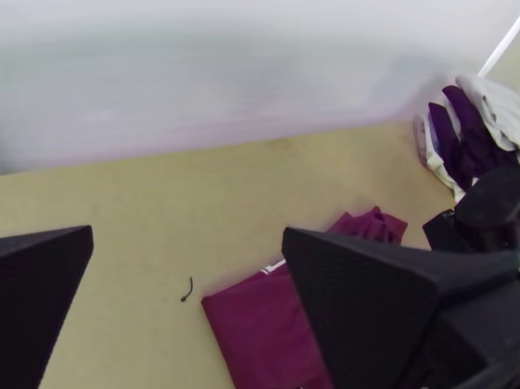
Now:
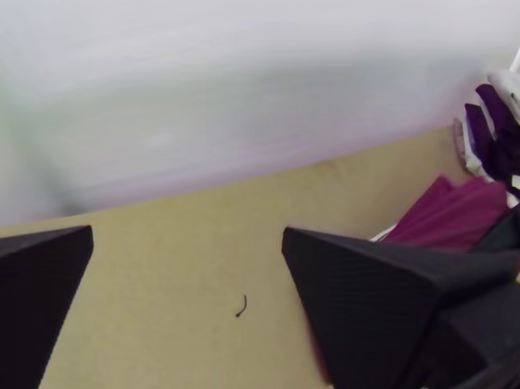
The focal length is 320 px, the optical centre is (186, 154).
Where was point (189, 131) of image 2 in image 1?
[139, 93]
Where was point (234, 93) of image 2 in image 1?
[193, 54]
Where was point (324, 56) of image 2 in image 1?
[294, 30]
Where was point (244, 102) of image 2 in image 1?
[202, 66]
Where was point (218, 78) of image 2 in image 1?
[178, 35]
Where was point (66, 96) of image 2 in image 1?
[8, 39]
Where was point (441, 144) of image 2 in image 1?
[402, 137]
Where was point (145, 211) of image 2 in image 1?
[83, 176]
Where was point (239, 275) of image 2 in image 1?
[185, 255]
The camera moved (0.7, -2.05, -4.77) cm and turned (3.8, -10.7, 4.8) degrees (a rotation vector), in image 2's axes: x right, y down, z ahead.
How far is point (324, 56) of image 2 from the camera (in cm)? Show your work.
In image 1: (294, 30)
Lens distortion: too large to triangulate
Depth by eye ≈ 46.3 cm
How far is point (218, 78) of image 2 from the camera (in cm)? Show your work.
In image 1: (178, 35)
Lens distortion: too large to triangulate
Depth by eye ≈ 45.4 cm
